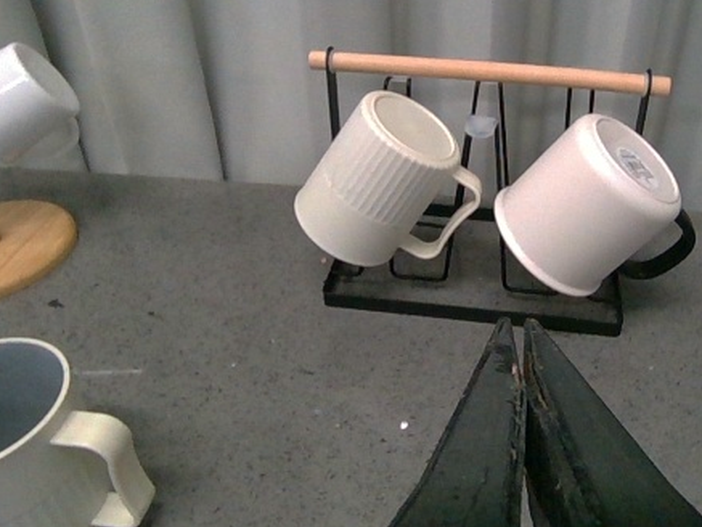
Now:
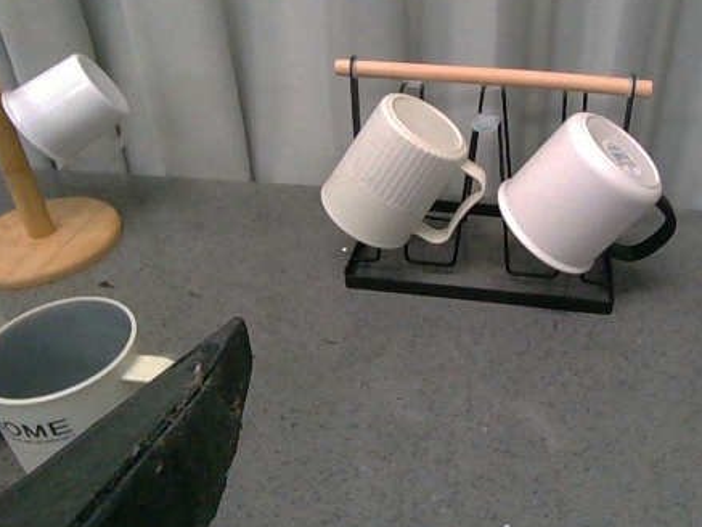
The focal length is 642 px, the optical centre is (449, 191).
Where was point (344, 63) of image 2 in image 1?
[320, 55]
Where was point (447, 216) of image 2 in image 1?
[439, 222]
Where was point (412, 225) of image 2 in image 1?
[397, 240]
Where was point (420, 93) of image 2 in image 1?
[406, 89]
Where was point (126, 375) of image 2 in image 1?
[55, 438]
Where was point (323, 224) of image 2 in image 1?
[300, 231]
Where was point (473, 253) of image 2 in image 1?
[466, 263]
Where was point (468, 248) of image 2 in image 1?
[461, 258]
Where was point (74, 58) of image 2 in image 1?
[11, 48]
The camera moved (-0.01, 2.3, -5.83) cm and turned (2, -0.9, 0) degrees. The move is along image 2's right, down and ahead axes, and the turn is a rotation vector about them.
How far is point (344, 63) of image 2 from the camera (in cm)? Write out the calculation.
Same point in image 1: (320, 55)
Lens distortion: small
Without the rotation = (320, 55) rotated by (-2, 0.9, 0) degrees = (331, 79)
Shift in y = 79 − 63 = 16 px
Pixels from centre = 79 − 191 = -112 px
Depth = (focal length × move down − pixels from centre × move ahead) / shift = (642 × 2.3 − (-112) × (-5.83)) / 16 = (1476.6 − 652.96) / 16 = 823.64 / 16 = 51.5 cm
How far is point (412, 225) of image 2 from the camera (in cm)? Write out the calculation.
Same point in image 1: (397, 240)
Lens distortion: small
Without the rotation = (397, 240) rotated by (-2, 0.9, 0) degrees = (407, 263)
Shift in y = 263 − 225 = 38 px
Pixels from centre = 263 − 191 = 72 px
Depth = (focal length × move down − pixels from centre × move ahead) / shift = (642 × 2.3 − 72 × (-5.83)) / 38 = (1476.6 − (-419.76)) / 38 = 1896.36 / 38 = 49.9 cm
